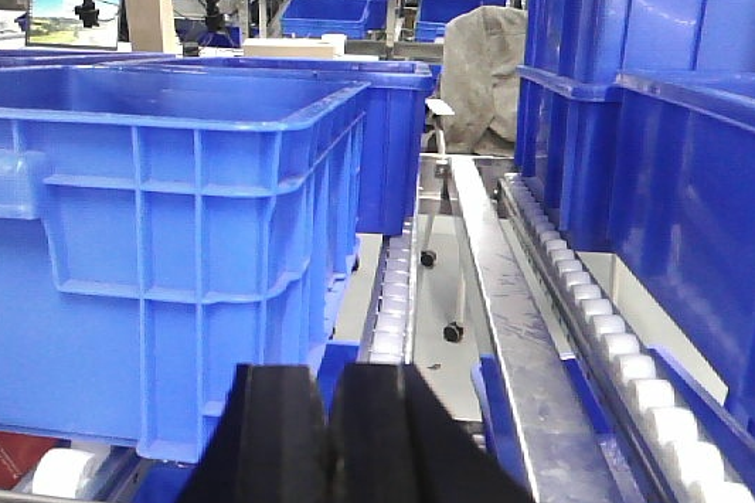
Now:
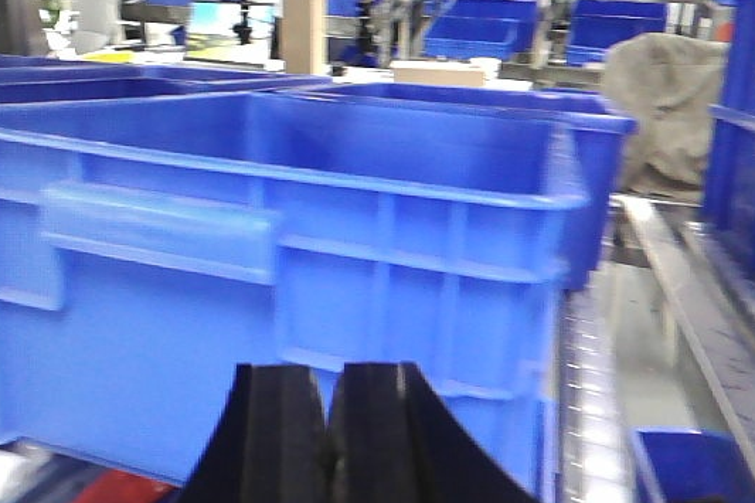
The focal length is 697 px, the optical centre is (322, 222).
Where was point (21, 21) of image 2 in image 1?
out of view
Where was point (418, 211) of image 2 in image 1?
[165, 142]
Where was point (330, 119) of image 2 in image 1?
[152, 88]
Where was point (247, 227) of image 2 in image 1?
[5, 167]
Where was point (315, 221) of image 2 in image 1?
[74, 158]
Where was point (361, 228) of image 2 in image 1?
[117, 161]
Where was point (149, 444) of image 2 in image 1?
out of view
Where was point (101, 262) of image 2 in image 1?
out of view
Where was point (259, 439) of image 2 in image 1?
on the gripper
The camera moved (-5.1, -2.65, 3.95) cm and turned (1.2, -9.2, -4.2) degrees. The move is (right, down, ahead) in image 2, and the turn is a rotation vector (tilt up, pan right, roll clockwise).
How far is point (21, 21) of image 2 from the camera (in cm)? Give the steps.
Match in image 1: out of view, so can't triangulate
Depth by eye ≈ 100.0 cm
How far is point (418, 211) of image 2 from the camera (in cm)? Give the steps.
Match in image 1: (165, 142)
Lens distortion: small
With the camera's turn undone = (165, 142) rotated by (-1.2, 9.2, 4.2) degrees = (285, 151)
Disparity in x = 285 - 418 = -133 px
Pixels from centre = 285 - 322 = -37 px
Depth = (focal length · move right - pixels from centre · move ahead) / disparity = (697 · (-5.1) - (-37) · 3.95) / (-133) = (-3554.7 - (-146.15)) / (-133) = -3408.55 / (-133) = 25.6 cm
